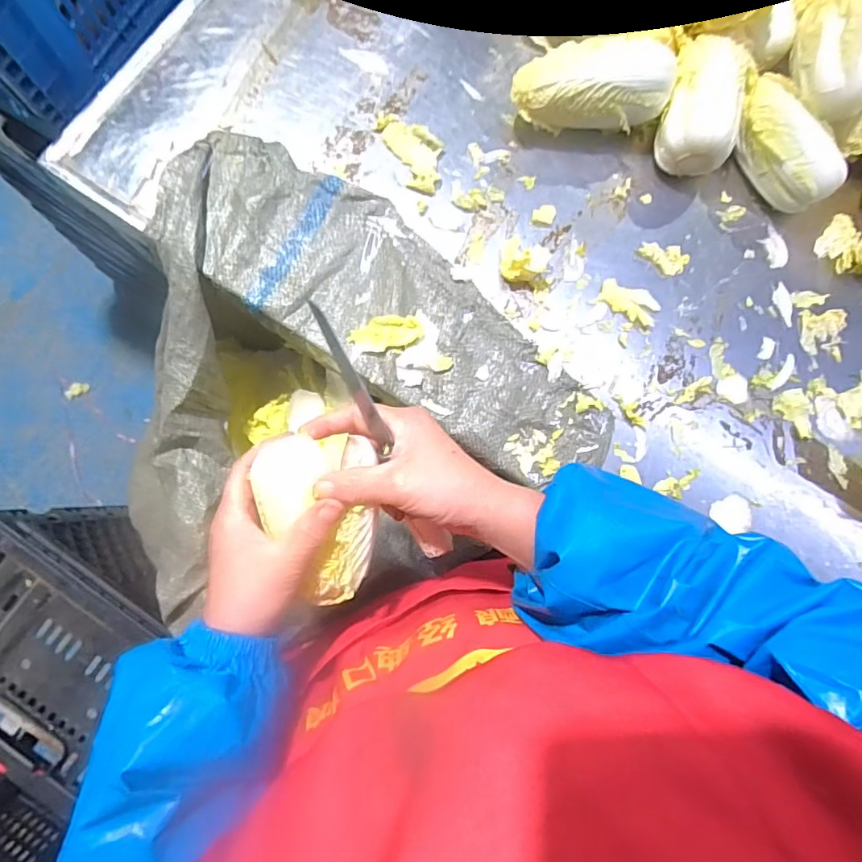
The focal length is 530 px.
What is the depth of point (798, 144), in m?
0.493
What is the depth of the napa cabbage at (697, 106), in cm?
52.0
